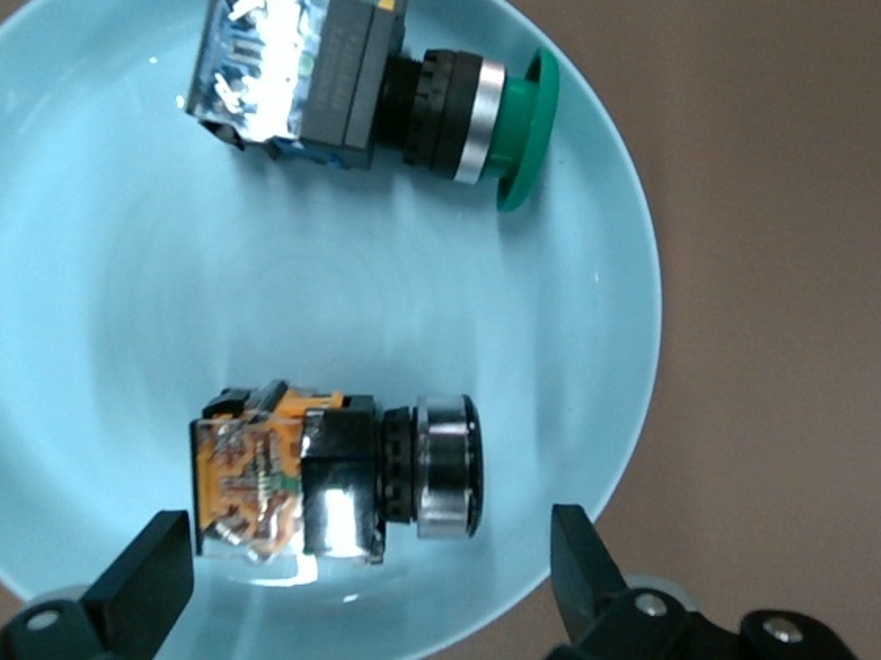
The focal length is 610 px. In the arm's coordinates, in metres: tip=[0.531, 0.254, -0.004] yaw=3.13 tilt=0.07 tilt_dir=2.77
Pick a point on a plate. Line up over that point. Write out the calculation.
Plate: pixel (49, 283)
Going straight down, the gripper lands at: (374, 519)
Offset right in the picture ≈ -0.082 m
Offset up in the picture ≈ 0.066 m
Picture right, in the arm's axes = (cos(yaw), sin(yaw)) = (cos(3.13), sin(3.13)) = (-1.000, 0.012)
Picture up, in the arm's axes = (-sin(yaw), cos(yaw)) = (-0.012, -1.000)
Move = offset right · picture right + offset up · picture up = -0.082 · (-1.000, 0.012) + 0.066 · (-0.012, -1.000) = (0.081, -0.067) m
New position = tip + move = (0.531, 0.254) + (0.081, -0.067) = (0.612, 0.187) m
Distance to move = √(0.081² + (-0.067)²) = 0.105 m
Lined up before the move (within 0.02 m)? 0.105 ≥ 0.02, so no
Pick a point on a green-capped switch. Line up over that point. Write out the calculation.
Green-capped switch: pixel (363, 77)
Going straight down, the gripper lands at: (374, 519)
Offset right in the picture ≈ 0.001 m
Offset up in the picture ≈ 0.111 m
Picture right, in the arm's axes = (cos(yaw), sin(yaw)) = (cos(3.13), sin(3.13)) = (-1.000, 0.012)
Picture up, in the arm's axes = (-sin(yaw), cos(yaw)) = (-0.012, -1.000)
Move = offset right · picture right + offset up · picture up = 0.001 · (-1.000, 0.012) + 0.111 · (-0.012, -1.000) = (-0.002, -0.111) m
New position = tip + move = (0.531, 0.254) + (-0.002, -0.111) = (0.529, 0.143) m
Distance to move = √((-0.002)² + (-0.111)²) = 0.111 m
Lined up before the move (within 0.02 m)? 0.111 ≥ 0.02, so no
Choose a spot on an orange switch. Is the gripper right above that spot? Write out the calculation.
Orange switch: pixel (330, 486)
Going straight down, the gripper lands at: (374, 519)
Offset right in the picture ≈ -0.009 m
Offset up in the picture ≈ 0.020 m
Picture right, in the arm's axes = (cos(yaw), sin(yaw)) = (cos(3.13), sin(3.13)) = (-1.000, 0.012)
Picture up, in the arm's axes = (-sin(yaw), cos(yaw)) = (-0.012, -1.000)
Move = offset right · picture right + offset up · picture up = -0.009 · (-1.000, 0.012) + 0.020 · (-0.012, -1.000) = (0.009, -0.020) m
New position = tip + move = (0.531, 0.254) + (0.009, -0.020) = (0.540, 0.234) m
Distance to move = √(0.009² + (-0.020)²) = 0.022 m
Lined up (within 0.02 m)? 0.022 ≥ 0.02, so no
